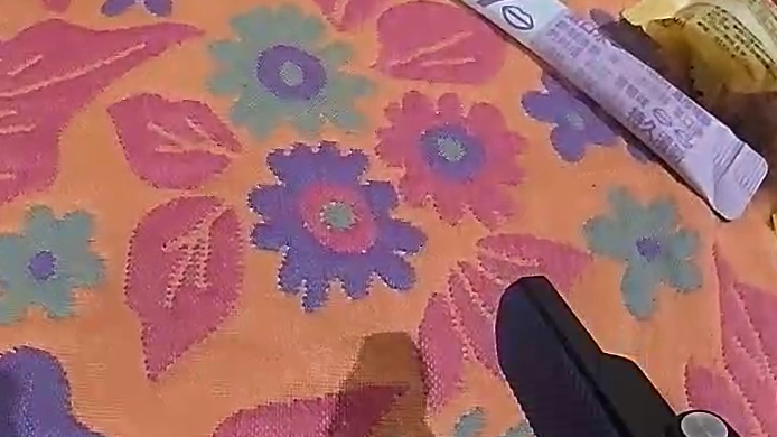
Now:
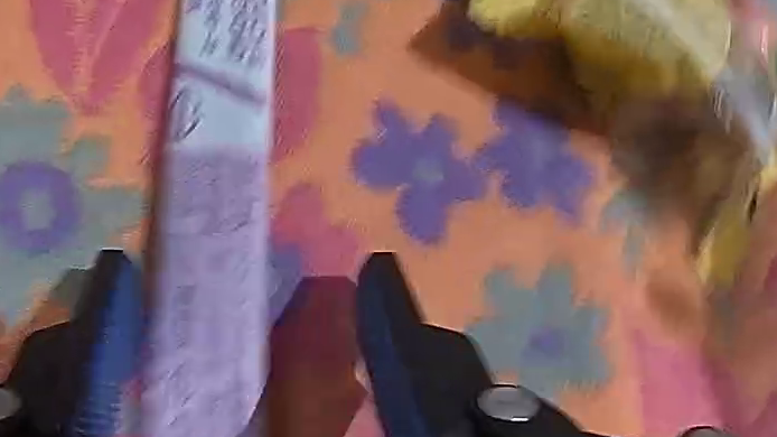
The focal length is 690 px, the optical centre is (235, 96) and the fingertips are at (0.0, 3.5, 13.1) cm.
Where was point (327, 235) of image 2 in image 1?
[500, 138]
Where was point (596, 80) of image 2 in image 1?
[707, 80]
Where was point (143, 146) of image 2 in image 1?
[377, 57]
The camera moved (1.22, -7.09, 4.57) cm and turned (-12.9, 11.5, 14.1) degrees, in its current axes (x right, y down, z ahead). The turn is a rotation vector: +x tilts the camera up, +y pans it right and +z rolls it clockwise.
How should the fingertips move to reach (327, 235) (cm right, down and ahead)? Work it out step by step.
Match in image 1: (500, 138)
Lens distortion: small
Corrected for the turn = (500, 138) rotated by (12.9, -11.5, -14.1) degrees = (338, -63)
Parallax in y = -63 - 235 = -298 px
Pixels from centre = -63 - 96 = -159 px
Depth = (focal length × move down - pixels from centre × move ahead) / parallax = (690 × (-7.09) - (-159) × 4.57) / (-298) = (-4892.1 - (-726.63)) / (-298) = -4165.47 / (-298) = 14.0 cm
Right of the camera = (x - centre x) × depth / focal length = (327 - 235) × 14.0 / 690 = 1.9 cm
Down from the camera = (y - centre y) × depth / focal length = (235 - 96) × 14.0 / 690 = 2.8 cm
Offset = (right, down, depth) - fingertips = (1.9, 2.8, 14.0) - (0.0, 3.5, 13.1) = (1.9, -0.7, 0.9) cm
If I closed now, would that point be between the fingertips? maybe
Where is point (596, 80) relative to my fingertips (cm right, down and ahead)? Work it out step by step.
Match in image 1: (707, 80)
Lens distortion: too large to triangulate
Depth ≈ 14.0 cm
Right of the camera ≈ 8.1 cm
Down from the camera ≈ -0.4 cm
Offset = (right, down, depth) - fingertips = (8.1, -0.4, 14.0) - (0.0, 3.5, 13.1) = (8.1, -3.9, 0.9) cm
If I closed now, would that point be between the fingertips? no
